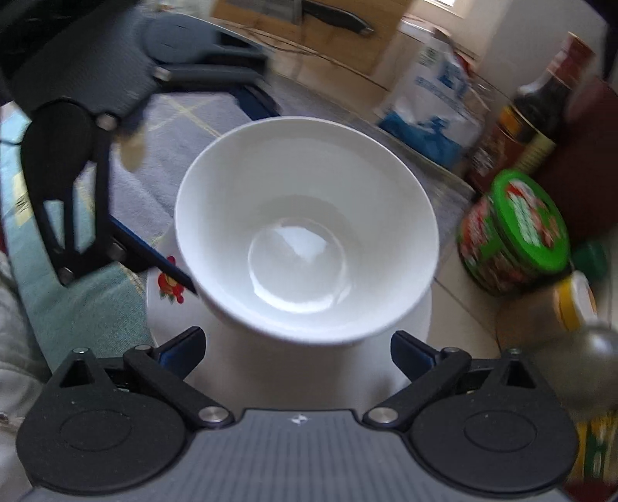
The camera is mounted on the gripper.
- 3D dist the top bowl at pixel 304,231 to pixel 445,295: 0.162 metres
